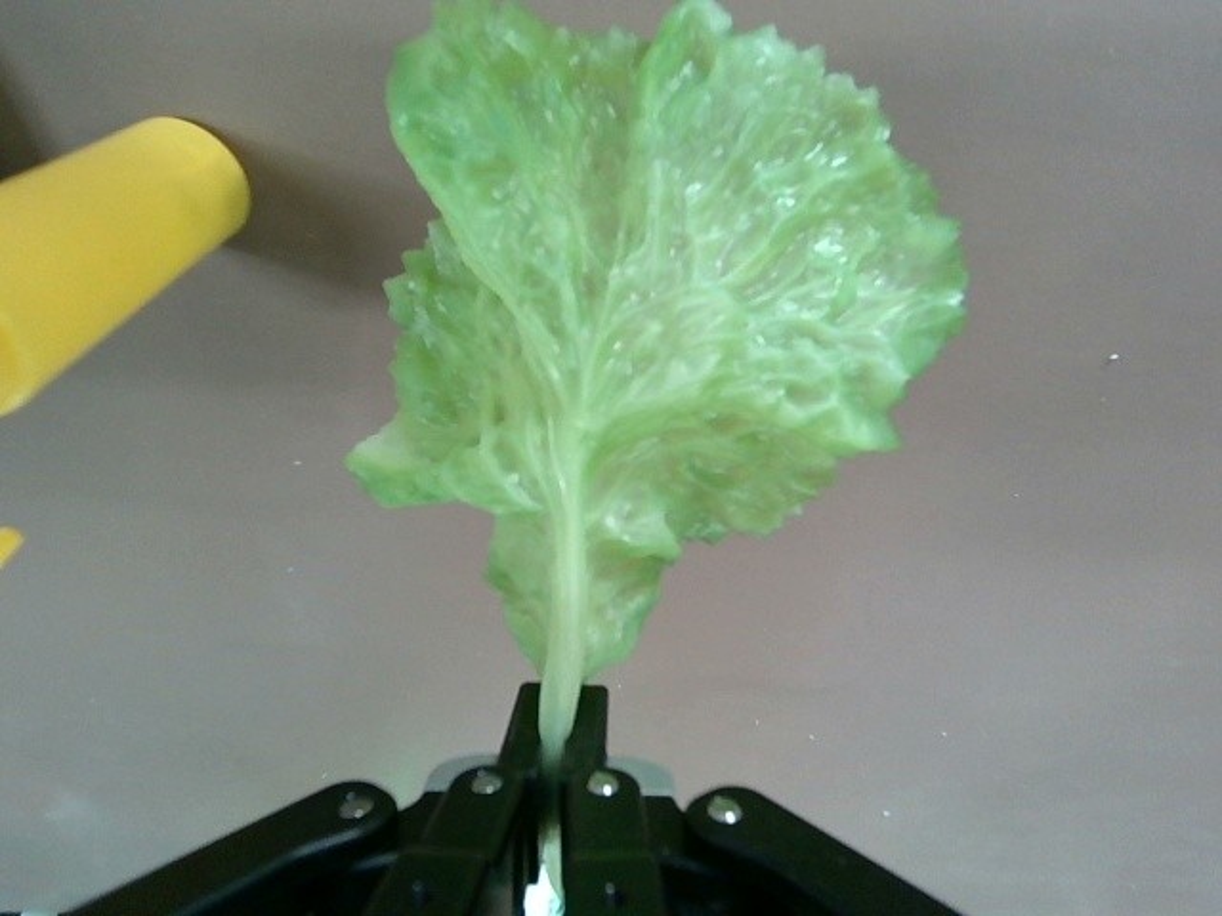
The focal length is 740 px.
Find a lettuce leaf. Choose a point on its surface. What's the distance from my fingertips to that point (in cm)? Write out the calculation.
Where the fingertips would meet: pixel (567, 730), depth ≈ 16.4 cm
Lettuce leaf: pixel (659, 325), depth ≈ 12.8 cm
Ahead = object depth − fingertip depth = 12.8 − 16.4 = -3.6 cm
Right of the fingertips ≈ 1.8 cm
Down from the fingertips ≈ -8.3 cm
Total distance = √(ahead² + right² + down²) = √((-3.6)² + 1.8² + (-8.3)²) = 9.2 cm
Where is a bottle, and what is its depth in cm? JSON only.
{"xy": [105, 250], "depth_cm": 21.4}
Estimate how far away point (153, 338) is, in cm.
33.5
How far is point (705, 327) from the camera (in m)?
0.127
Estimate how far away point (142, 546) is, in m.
0.421
